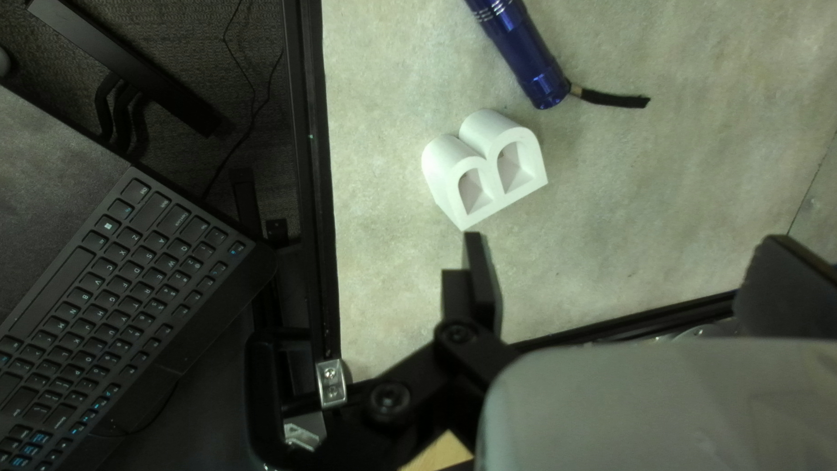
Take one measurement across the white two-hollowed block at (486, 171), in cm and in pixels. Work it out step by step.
Real size ≈ 5.8 cm
Edge pixels: (461, 126), (506, 206)
Apparent size = √((506 - 461)² + (206 - 126)²) = 92 px
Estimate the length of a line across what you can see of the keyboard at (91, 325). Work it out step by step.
Real size ≈ 13.0 cm
Edge pixels: (38, 281), (144, 369)
Apparent size = √((144 - 38)² + (369 - 281)²) = 138 px
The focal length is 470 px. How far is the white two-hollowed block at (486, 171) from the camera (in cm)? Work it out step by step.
Distance from the camera = focal length × real size / apparent size = 470 × 5.8 / 92 = 29.6 cm
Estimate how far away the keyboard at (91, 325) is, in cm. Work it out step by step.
Distance from the camera = focal length × real size / apparent size = 470 × 13.0 / 138 = 44.3 cm
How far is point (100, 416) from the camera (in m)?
0.495
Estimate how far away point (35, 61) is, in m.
0.903
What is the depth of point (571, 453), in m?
0.066
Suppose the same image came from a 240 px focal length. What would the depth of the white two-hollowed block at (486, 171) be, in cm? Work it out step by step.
Distance from the camera = focal length × real size / apparent size = 240 × 5.8 / 92 = 15.1 cm
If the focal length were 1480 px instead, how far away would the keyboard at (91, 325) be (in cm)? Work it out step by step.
Distance from the camera = focal length × real size / apparent size = 1480 × 13.0 / 138 = 139.4 cm
